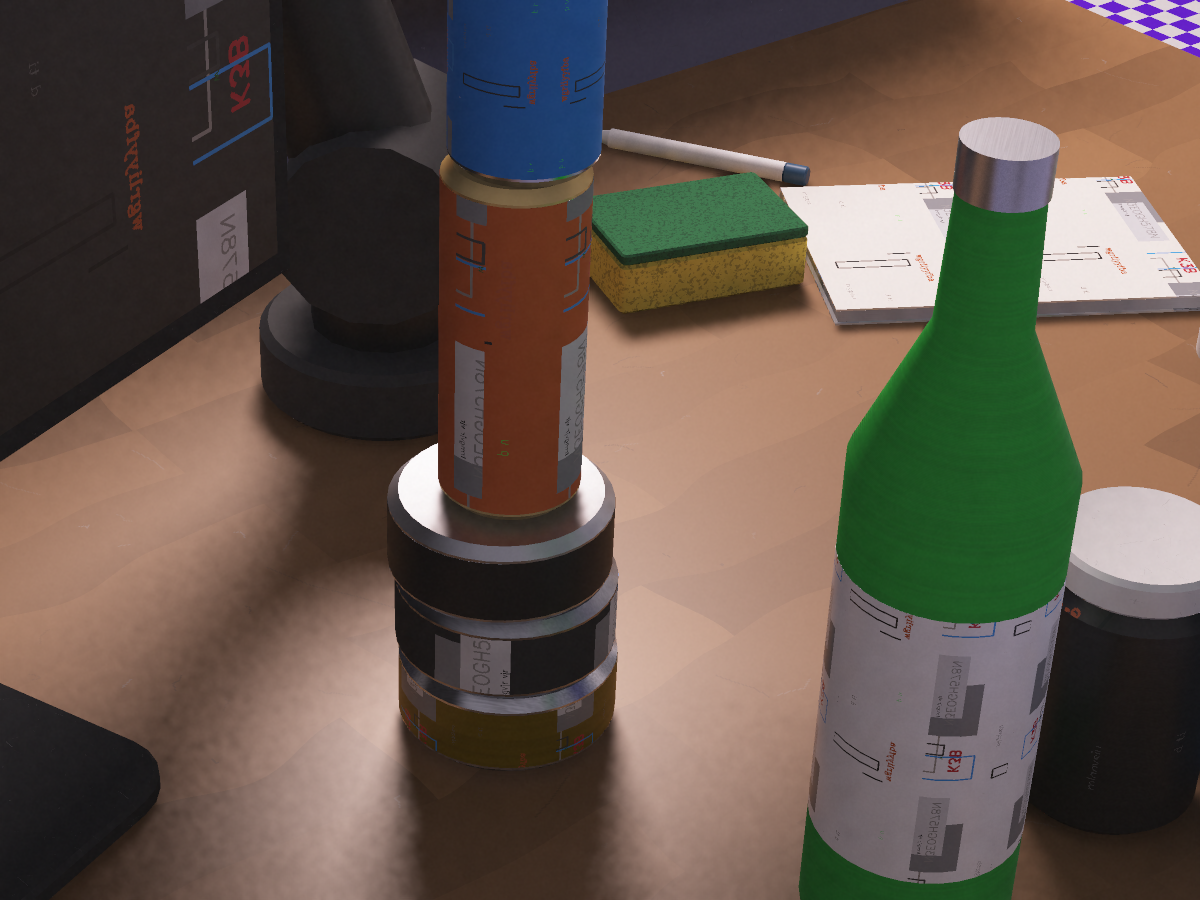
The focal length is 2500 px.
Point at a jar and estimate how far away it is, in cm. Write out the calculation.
Location: (1125, 668)
Endpoints: (1105, 833), (1163, 492)
Size in pixels = √((1163 - 1105)² + (833 - 492)²) = 346 px
Physical size ≈ 12.8 cm
Distance from the camera = focal length × physical size / size in pixels = 2500 × 12.8 / 346 = 92.5 cm
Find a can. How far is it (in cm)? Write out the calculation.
Location: (512, 342)
Endpoints: (439, 335), (586, 341)
Size in pixels = √((586 - 439)² + (341 - 335)²) = 147 px
Physical size ≈ 5.2 cm
Distance from the camera = focal length × physical size / size in pixels = 2500 × 5.2 / 147 = 88.4 cm
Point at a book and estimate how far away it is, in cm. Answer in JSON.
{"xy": [905, 233], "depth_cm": 132.5}
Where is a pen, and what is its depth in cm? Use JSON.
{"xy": [706, 156], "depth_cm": 139.6}
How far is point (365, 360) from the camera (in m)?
1.141
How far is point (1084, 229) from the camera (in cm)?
133.7
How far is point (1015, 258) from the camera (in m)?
0.750
